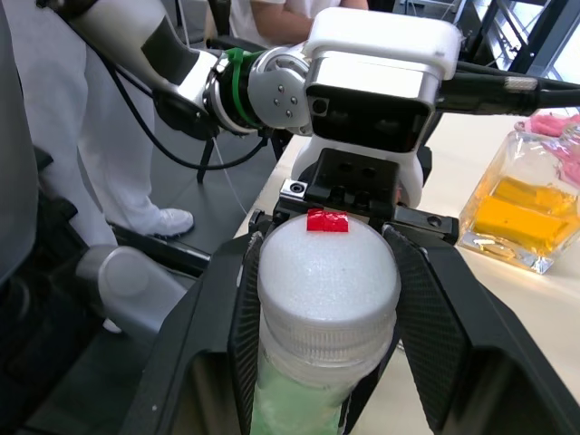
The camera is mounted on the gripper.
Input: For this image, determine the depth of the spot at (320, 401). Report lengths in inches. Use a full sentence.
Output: The spot at (320, 401) has a depth from the camera of 4.0 in.
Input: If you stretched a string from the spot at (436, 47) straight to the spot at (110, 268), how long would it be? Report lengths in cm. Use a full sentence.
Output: Measured point to point, the spot at (436, 47) and the spot at (110, 268) are 42.0 cm apart.
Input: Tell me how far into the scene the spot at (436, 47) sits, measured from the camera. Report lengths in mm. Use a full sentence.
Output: The estimated depth of the spot at (436, 47) from the camera is 102 mm.
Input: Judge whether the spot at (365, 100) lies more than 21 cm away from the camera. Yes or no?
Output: no
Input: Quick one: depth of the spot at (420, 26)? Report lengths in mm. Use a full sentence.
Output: The distance between the lens and the spot at (420, 26) is 105 mm.
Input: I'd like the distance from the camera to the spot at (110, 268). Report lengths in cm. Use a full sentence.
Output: Along the camera's viewing axis, the spot at (110, 268) is 41.8 cm out.
